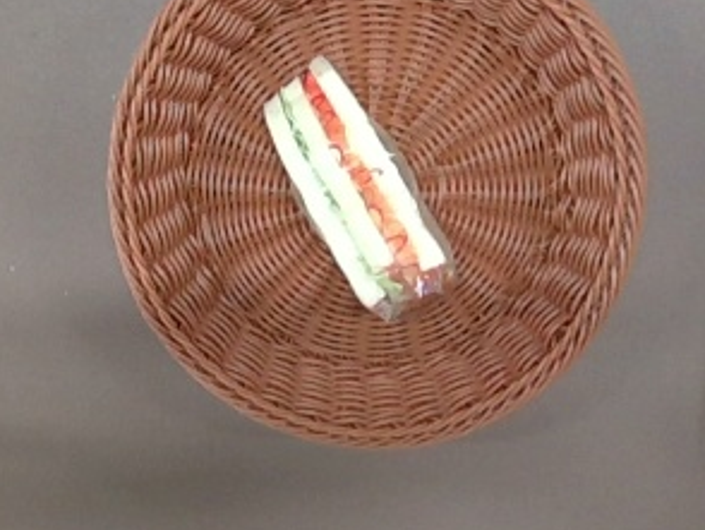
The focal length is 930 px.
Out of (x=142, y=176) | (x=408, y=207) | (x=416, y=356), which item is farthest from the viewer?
(x=416, y=356)

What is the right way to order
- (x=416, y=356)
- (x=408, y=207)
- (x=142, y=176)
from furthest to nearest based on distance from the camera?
(x=416, y=356), (x=142, y=176), (x=408, y=207)

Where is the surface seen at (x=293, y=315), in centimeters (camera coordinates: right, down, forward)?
(-3.6, 3.2, 57.4)

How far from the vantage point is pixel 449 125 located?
0.541 metres

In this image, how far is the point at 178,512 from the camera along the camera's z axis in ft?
2.008

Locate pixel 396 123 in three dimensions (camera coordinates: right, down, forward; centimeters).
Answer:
(2.5, -7.8, 54.0)

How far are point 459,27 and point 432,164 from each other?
0.076 m

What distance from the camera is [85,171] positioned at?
0.573 metres

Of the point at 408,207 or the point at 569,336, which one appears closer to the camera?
the point at 408,207

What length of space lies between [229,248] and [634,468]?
0.977 feet

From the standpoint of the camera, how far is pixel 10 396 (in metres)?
0.600

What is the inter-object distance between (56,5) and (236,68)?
4.38 inches

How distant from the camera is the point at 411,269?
0.450 metres

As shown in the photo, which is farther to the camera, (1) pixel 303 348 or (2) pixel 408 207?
(1) pixel 303 348

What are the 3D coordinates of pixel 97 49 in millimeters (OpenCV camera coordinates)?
(-149, -124, 560)

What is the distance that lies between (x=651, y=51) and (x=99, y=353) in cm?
38.0

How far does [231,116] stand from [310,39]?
0.205 ft

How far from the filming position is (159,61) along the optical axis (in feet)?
1.655

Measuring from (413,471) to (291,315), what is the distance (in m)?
0.134

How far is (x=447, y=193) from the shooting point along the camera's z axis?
55.6 centimetres

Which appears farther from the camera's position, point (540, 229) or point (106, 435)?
point (106, 435)

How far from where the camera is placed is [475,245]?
22.15 inches

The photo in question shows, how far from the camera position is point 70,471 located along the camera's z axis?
60.9 cm
